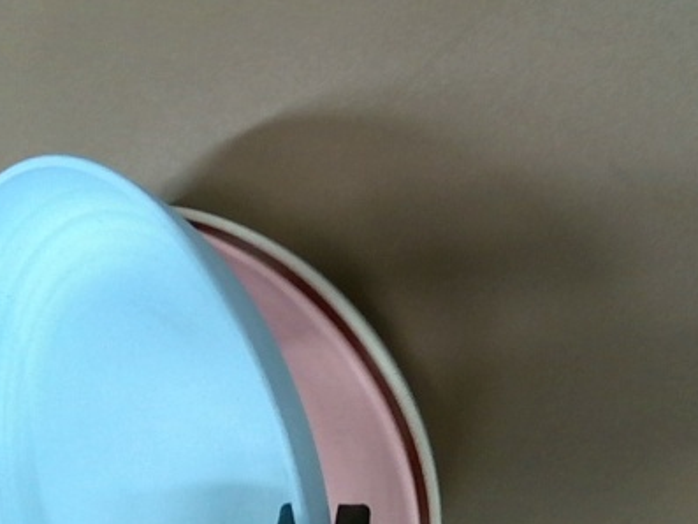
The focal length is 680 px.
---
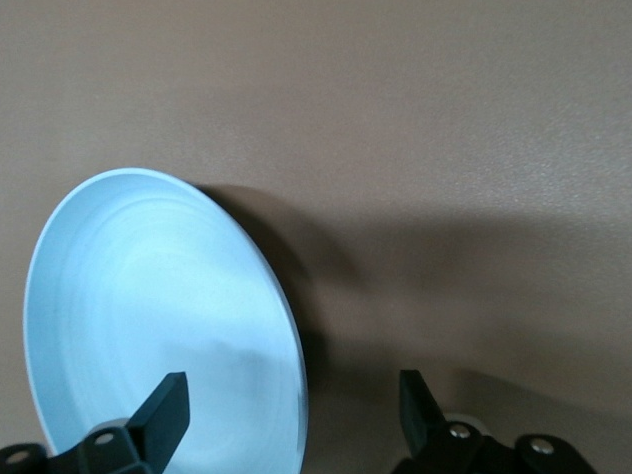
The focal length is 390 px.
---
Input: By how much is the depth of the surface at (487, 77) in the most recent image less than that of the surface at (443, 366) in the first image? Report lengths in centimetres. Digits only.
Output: 7.1
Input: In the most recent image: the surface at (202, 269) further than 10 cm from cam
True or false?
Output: True
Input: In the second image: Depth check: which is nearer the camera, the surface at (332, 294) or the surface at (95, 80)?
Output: surface at (332, 294)
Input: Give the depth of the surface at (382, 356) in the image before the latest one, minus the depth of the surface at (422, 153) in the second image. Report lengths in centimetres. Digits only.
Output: 4.8
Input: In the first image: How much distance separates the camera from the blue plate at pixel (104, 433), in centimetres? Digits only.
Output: 22.2
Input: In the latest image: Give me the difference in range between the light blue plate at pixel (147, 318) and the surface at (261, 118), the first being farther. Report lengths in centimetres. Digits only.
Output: 3.8
